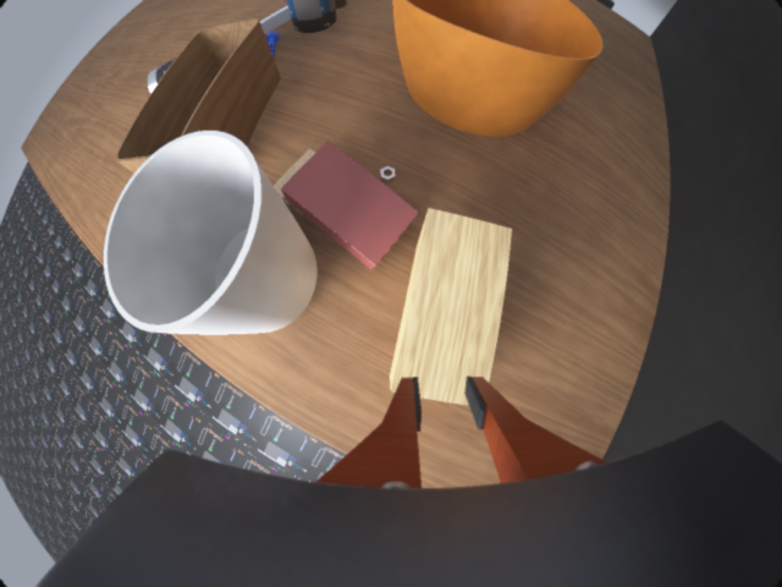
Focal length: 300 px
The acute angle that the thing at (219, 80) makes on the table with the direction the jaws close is 81°.
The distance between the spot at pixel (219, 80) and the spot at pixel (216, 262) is 171 millimetres.
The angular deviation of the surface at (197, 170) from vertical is 1°.
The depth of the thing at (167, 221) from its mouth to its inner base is 129 millimetres.
